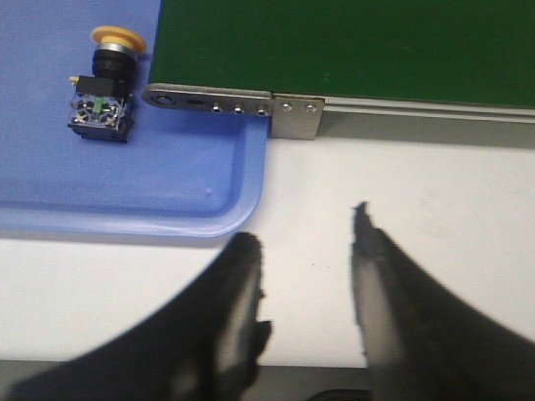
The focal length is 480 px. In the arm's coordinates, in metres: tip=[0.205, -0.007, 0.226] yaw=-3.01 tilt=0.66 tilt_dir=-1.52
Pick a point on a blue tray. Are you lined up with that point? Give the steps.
Blue tray: pixel (185, 177)
Where the gripper would land if lowered vertically: (274, 297)
Offset right in the picture ≈ -0.067 m
Offset up in the picture ≈ 0.081 m
Picture right, in the arm's axes = (cos(yaw), sin(yaw)) = (cos(-3.01), sin(-3.01)) = (-0.991, -0.131)
Picture up, in the arm's axes = (-sin(yaw), cos(yaw)) = (0.131, -0.991)
Move = offset right * picture right + offset up * picture up = -0.067 * (-0.991, -0.131) + 0.081 * (0.131, -0.991) = (0.077, -0.071) m
Target = tip + move = (0.205, -0.007) + (0.077, -0.071) = (0.282, -0.078) m
Distance to move = sqrt(0.077^2 + (-0.071)^2) = 0.105 m
Lined up (within 0.02 m)? 0.105 >= 0.02, so no
